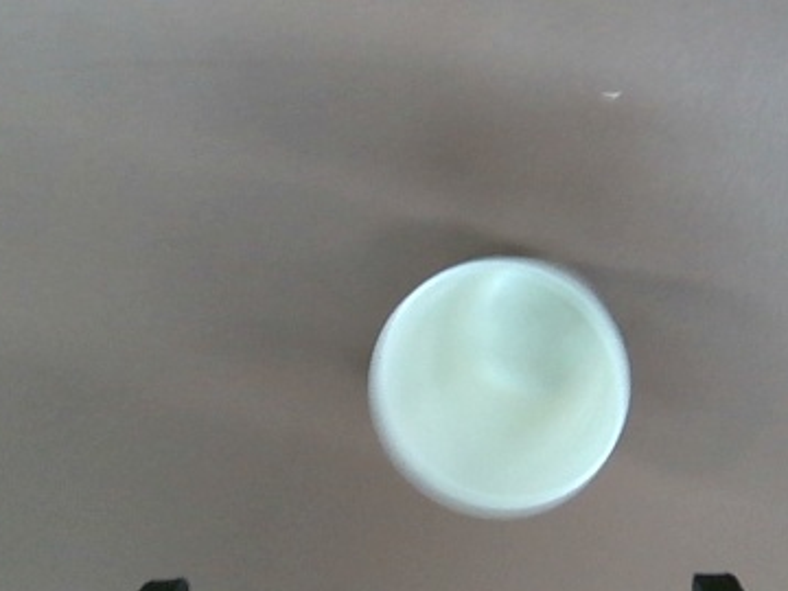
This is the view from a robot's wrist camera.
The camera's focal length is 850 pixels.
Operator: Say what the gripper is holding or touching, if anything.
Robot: Nothing
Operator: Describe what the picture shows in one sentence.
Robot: A round white cup, seen from above and slightly blurred, stands on a plain grey-brown surface, with two dark gripper tips just visible at the bottom edge.
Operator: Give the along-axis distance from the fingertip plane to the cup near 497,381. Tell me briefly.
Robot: 0.169 meters more.
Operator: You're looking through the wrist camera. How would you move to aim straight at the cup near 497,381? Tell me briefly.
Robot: Adjust 0.012 meters to the right and 0.001 meters up.
